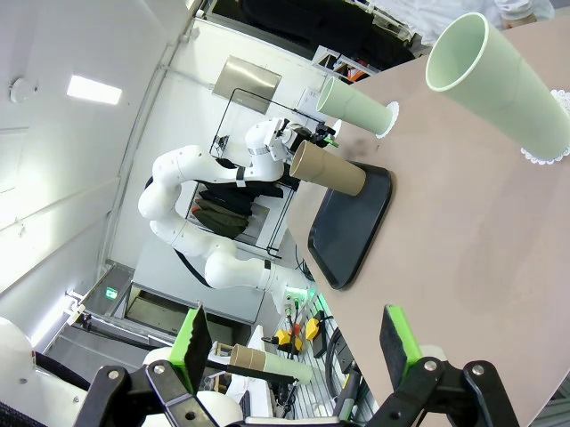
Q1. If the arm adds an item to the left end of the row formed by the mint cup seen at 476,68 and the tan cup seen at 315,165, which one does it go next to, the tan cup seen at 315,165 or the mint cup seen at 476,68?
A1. the tan cup

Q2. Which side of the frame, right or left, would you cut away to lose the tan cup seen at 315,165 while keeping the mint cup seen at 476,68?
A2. left

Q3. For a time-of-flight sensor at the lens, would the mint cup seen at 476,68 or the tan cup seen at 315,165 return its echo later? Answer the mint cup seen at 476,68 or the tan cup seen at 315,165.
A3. the tan cup

